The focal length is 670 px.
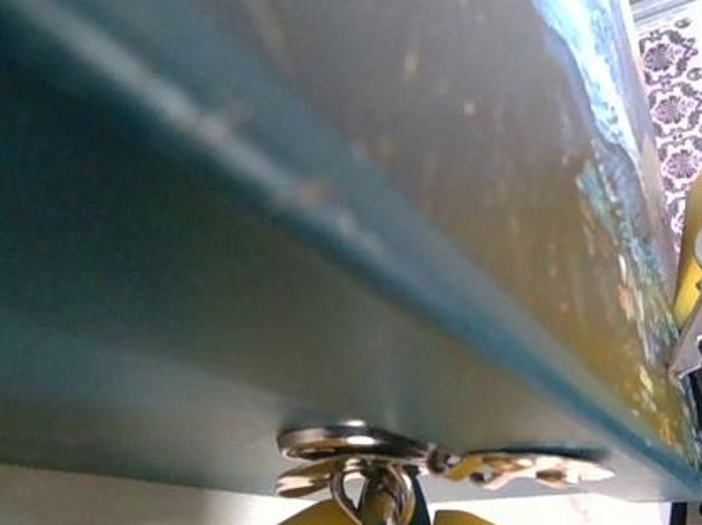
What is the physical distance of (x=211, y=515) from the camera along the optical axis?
0.112 meters

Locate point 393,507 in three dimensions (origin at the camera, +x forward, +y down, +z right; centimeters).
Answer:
(7.0, 2.7, 0.5)

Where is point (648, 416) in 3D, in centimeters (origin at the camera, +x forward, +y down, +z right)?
(7.2, 1.7, 3.4)

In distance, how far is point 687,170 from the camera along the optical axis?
2.096 feet

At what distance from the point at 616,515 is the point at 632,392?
0.365 meters

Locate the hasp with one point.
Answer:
(352, 445)

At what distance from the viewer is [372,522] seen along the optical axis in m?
0.070

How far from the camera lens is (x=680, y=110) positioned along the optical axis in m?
0.655

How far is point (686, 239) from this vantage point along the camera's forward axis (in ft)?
0.381

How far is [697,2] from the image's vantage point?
65.9cm

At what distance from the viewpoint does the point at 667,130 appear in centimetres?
65.7

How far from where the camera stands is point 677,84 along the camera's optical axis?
0.662 metres
